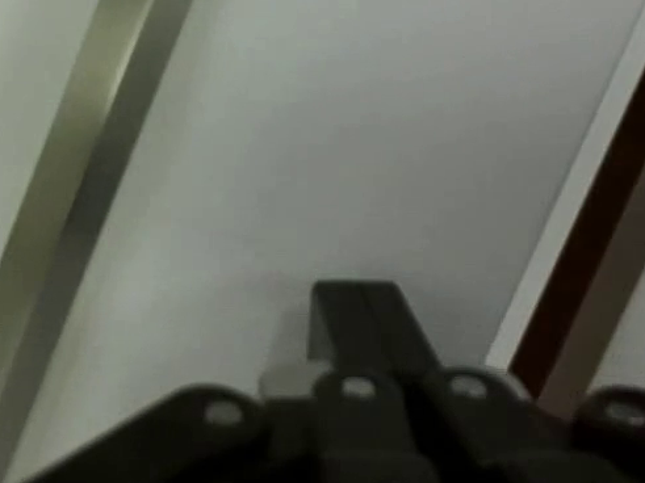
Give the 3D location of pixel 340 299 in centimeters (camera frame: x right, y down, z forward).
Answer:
(0.3, 1.0, 16.0)

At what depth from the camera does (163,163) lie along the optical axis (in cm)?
19.9

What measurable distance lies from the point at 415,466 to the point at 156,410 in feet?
0.111

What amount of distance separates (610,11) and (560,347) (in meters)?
0.126

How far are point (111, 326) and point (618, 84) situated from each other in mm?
108

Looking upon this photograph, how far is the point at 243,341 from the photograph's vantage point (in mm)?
190

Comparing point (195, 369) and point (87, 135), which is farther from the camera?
point (195, 369)

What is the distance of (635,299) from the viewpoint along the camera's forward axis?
0.260 m

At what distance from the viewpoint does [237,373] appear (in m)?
0.190

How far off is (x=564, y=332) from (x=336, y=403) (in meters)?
0.162

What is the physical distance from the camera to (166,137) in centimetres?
19.9

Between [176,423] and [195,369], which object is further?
[195,369]

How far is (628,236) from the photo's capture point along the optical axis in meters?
0.268

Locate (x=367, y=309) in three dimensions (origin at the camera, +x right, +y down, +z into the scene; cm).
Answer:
(0.7, 1.1, 15.7)

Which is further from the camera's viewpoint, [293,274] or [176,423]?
[293,274]

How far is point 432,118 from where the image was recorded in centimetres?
18.0

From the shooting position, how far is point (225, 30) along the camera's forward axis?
19.6 centimetres

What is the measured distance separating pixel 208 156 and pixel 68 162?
0.037m

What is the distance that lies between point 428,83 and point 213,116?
0.044 meters

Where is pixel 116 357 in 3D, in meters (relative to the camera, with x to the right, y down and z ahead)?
(-0.044, 0.025, 0.201)

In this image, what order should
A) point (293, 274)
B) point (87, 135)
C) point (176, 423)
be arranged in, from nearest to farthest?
point (176, 423)
point (87, 135)
point (293, 274)

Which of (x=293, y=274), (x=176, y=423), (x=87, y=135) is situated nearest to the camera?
(x=176, y=423)

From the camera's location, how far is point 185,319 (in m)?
0.196
